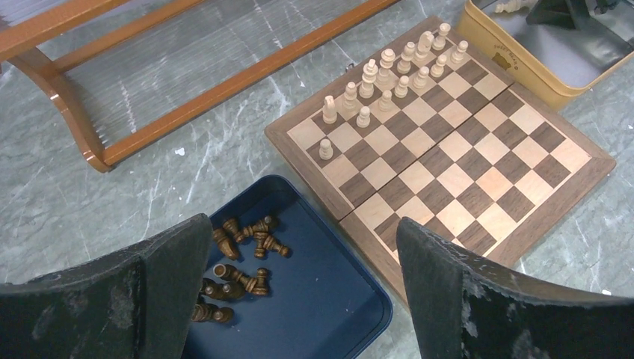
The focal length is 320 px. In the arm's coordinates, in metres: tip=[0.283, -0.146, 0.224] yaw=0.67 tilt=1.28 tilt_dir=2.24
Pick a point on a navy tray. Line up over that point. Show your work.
Navy tray: pixel (322, 315)
Spot straight below the gripper: (314, 273)
Gap right in the image ≈ 0.008 m
Gap up in the image ≈ -0.042 m
Image right, in the arm's axes = (cos(yaw), sin(yaw)) = (cos(0.67), sin(0.67)) = (0.784, 0.621)
Image up, in the arm's axes = (-sin(yaw), cos(yaw)) = (-0.621, 0.784)
Move = gap right * image right + gap up * image up = 0.008 * (0.784, 0.621) + (-0.042) * (-0.621, 0.784) = (0.032, -0.028) m
Goal = tip + move = (0.283, -0.146) + (0.032, -0.028) = (0.315, -0.174) m
Distance to move = sqrt(0.032^2 + (-0.028)^2) = 0.043 m
Lined up before moving (within 0.02 m)? 0.043 >= 0.02, so no
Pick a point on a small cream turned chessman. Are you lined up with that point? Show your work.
Small cream turned chessman: pixel (371, 69)
Spot straight below the gripper: (314, 273)
Gap right in the image ≈ 0.061 m
Gap up in the image ≈ 0.206 m
Image right, in the arm's axes = (cos(yaw), sin(yaw)) = (cos(0.67), sin(0.67)) = (0.784, 0.621)
Image up, in the arm's axes = (-sin(yaw), cos(yaw)) = (-0.621, 0.784)
Move = gap right * image right + gap up * image up = 0.061 * (0.784, 0.621) + 0.206 * (-0.621, 0.784) = (-0.080, 0.199) m
Goal = tip + move = (0.283, -0.146) + (-0.080, 0.199) = (0.203, 0.053) m
Distance to move = sqrt((-0.080)^2 + 0.199^2) = 0.214 m
Lined up (within 0.02 m)? 0.214 >= 0.02, so no
